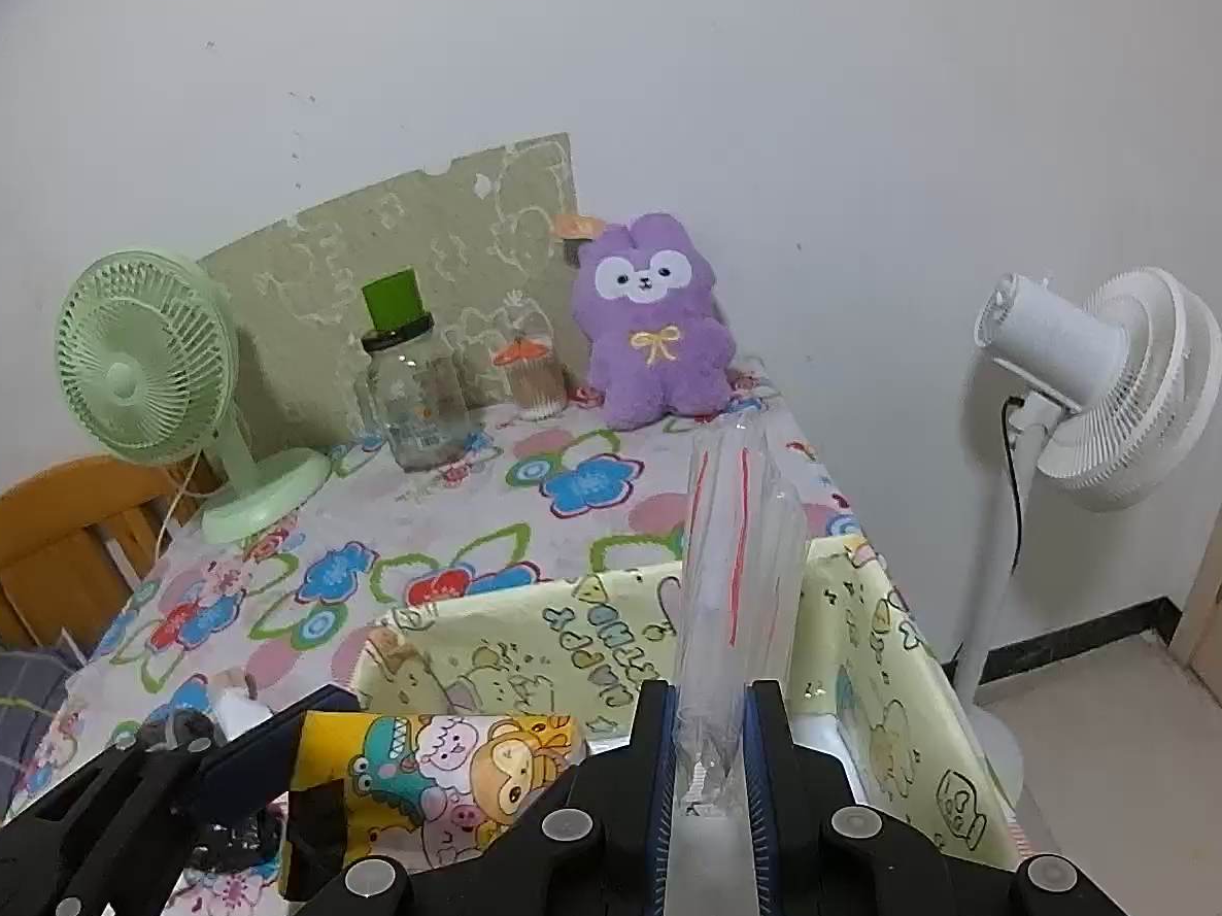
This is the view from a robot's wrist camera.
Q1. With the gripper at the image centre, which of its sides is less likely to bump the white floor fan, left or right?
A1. Left.

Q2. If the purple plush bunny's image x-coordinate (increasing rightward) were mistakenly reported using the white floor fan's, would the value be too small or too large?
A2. Too large.

